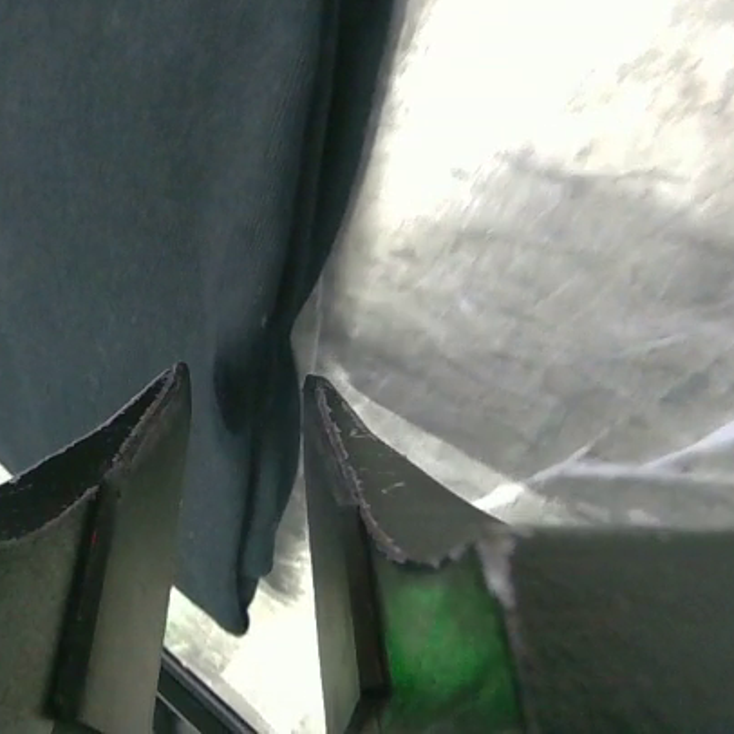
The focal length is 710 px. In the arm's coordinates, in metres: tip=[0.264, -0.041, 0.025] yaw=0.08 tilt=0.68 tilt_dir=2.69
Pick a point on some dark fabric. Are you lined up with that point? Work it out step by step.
Dark fabric: pixel (26, 100)
Where the gripper would land if lowered vertically: (257, 378)
Error right in the image ≈ -0.070 m
Error up in the image ≈ 0.047 m
Image right, in the arm's axes = (cos(yaw), sin(yaw)) = (cos(0.08), sin(0.08)) = (0.997, 0.080)
Image up, in the arm's axes = (-sin(yaw), cos(yaw)) = (-0.080, 0.997)
Move = error right × image right + error up × image up = -0.070 × (0.997, 0.080) + 0.047 × (-0.080, 0.997) = (-0.074, 0.041) m
Target = tip + move = (0.264, -0.041) + (-0.074, 0.041) = (0.190, 0.000) m
Distance to move = √((-0.074)² + 0.041²) = 0.085 m
Lined up (within 0.02 m)? 0.085 ≥ 0.02, so no
